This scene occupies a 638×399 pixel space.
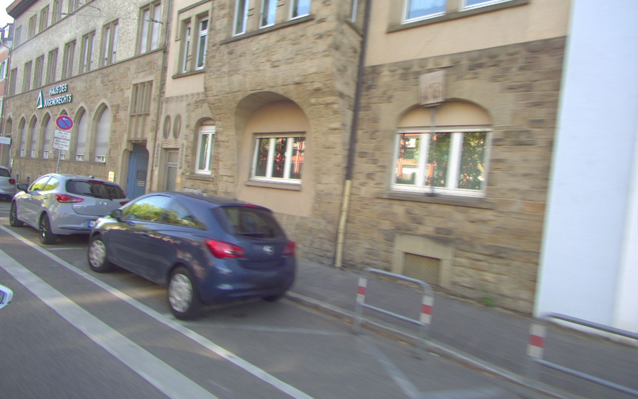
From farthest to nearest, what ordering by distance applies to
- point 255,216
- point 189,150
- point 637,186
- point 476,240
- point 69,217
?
point 189,150 → point 69,217 → point 476,240 → point 637,186 → point 255,216

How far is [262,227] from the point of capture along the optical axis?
14.5 ft

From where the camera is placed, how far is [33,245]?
668 centimetres

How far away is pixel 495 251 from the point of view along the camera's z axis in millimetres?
5930

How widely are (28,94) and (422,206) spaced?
96.3ft

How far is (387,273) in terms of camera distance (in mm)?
7110

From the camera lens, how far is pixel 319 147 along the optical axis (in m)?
7.94

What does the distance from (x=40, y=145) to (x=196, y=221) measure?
2468 cm

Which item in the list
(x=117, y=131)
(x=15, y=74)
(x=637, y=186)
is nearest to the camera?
(x=637, y=186)

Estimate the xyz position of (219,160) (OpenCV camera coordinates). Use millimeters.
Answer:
(-3139, -1439, 10221)

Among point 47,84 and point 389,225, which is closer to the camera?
point 389,225

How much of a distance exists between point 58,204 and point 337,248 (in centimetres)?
595

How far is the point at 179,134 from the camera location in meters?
12.1

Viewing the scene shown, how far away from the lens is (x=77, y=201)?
689cm

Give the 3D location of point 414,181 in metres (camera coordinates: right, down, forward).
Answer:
(2.15, -0.59, 7.49)

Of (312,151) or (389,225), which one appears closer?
(389,225)

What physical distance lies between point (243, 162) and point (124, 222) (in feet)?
16.5

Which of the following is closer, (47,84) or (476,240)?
(476,240)

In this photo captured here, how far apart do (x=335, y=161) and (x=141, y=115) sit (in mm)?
10564

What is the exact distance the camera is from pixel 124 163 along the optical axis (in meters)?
14.8

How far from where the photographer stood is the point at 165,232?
4.26m

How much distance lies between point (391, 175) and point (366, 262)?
6.53ft

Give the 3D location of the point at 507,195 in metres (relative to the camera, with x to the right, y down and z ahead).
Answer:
(3.40, -0.22, 5.94)
